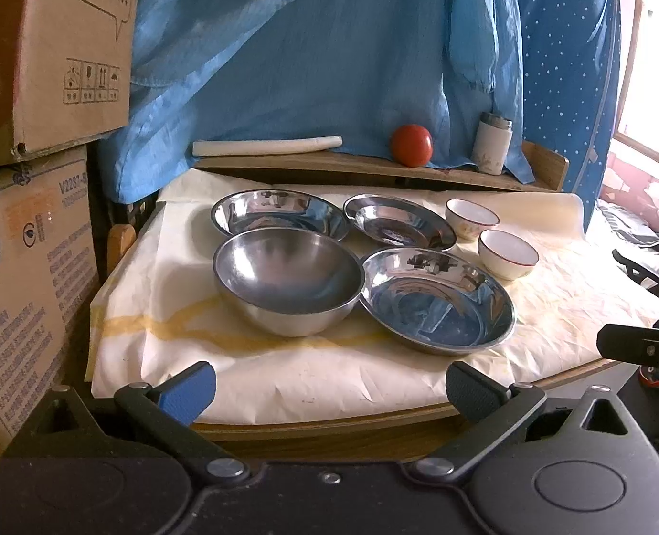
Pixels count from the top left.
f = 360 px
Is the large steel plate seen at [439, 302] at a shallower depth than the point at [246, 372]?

No.

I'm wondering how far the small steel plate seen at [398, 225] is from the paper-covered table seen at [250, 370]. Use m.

The distance is about 0.336 m.

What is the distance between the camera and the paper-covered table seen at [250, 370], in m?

That's 0.243 m.

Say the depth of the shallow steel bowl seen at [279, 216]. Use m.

0.466 m.

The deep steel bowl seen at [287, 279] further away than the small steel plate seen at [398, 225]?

No.

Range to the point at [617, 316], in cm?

Maybe 36.1 cm.

